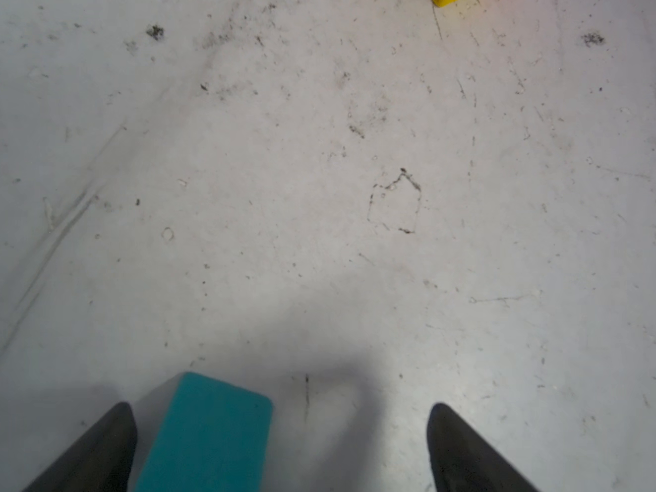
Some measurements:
**Question:** The spot at pixel column 487, row 195 or the teal block at column 198, row 455: which one is nearer the camera?
**Answer:** teal block at column 198, row 455

**Question:** I'd like the distance from the camera to the spot at pixel column 353, row 321. I need it in cm. Digits only.
**Answer:** 11.9

**Question:** For this photo, is the spot at pixel column 142, row 200 or the spot at pixel column 341, row 33 closer to the camera?
**Answer:** spot at pixel column 142, row 200

